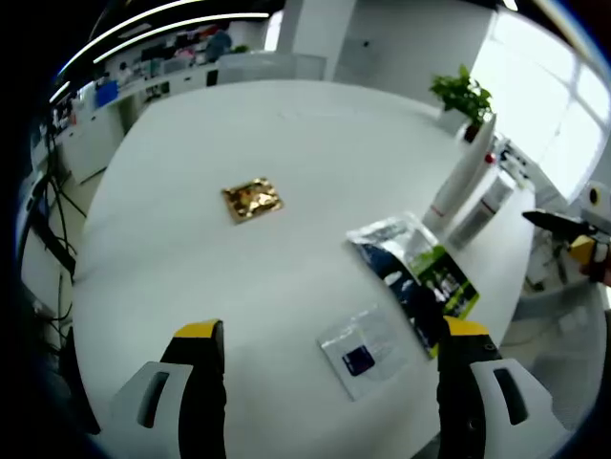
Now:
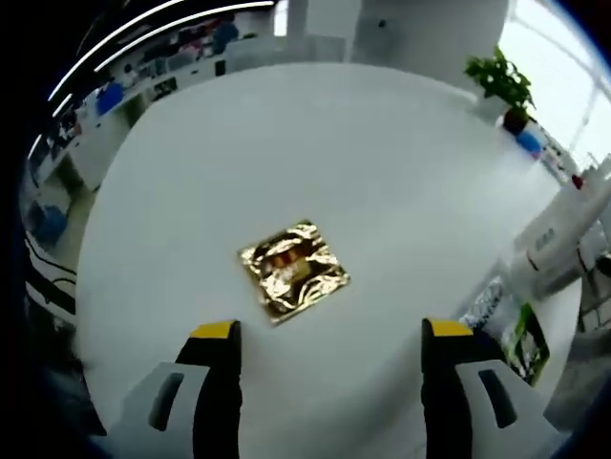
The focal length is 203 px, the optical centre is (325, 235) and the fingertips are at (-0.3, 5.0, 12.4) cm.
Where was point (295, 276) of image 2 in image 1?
[252, 201]
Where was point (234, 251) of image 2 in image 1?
[218, 190]
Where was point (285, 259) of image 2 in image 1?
[247, 193]
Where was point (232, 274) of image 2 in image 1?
[215, 201]
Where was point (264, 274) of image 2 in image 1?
[235, 200]
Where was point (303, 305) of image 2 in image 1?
[255, 214]
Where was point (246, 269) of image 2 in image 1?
[225, 198]
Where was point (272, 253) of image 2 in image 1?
[241, 191]
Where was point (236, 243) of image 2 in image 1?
[219, 186]
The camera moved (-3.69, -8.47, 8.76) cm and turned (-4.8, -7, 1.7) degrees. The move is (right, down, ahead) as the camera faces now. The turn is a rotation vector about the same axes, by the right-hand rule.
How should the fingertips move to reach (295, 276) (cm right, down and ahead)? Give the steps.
Same point in image 1: (252, 201)
Lens distortion: small
With the camera's turn undone = (252, 201) rotated by (4.8, 7, -1.7) degrees = (277, 187)
Shift in y = 187 - 276 = -89 px
Pixels from centre = 187 - 235 = -48 px
Depth = (focal length · move down - pixels from centre · move ahead) / shift = (203 · (-8.47) - (-48) · 8.76) / (-89) = (-1719.41 - (-420.48)) / (-89) = -1298.93 / (-89) = 14.6 cm
Right of the camera = (x - centre x) · depth / focal length = (295 - 325) · 14.6 / 203 = -2.2 cm
Down from the camera = (y - centre y) · depth / focal length = (276 - 235) · 14.6 / 203 = 2.9 cm
Offset = (right, down, depth) - fingertips = (-2.2, 2.9, 14.6) - (-0.3, 5.0, 12.4) = (-1.9, -2.1, 2.2) cm
Would closing now pinch that exact spot? no
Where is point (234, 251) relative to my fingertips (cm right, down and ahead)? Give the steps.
Same point in image 1: (218, 190)
Lens distortion: too large to triangulate
Estimated depth ≈ 14.7 cm
Right of the camera ≈ -7.1 cm
Down from the camera ≈ 1.2 cm
Offset = (right, down, depth) - fingertips = (-7.1, 1.2, 14.7) - (-0.3, 5.0, 12.4) = (-6.8, -3.8, 2.3) cm
Would closing now pinch that exact spot? no
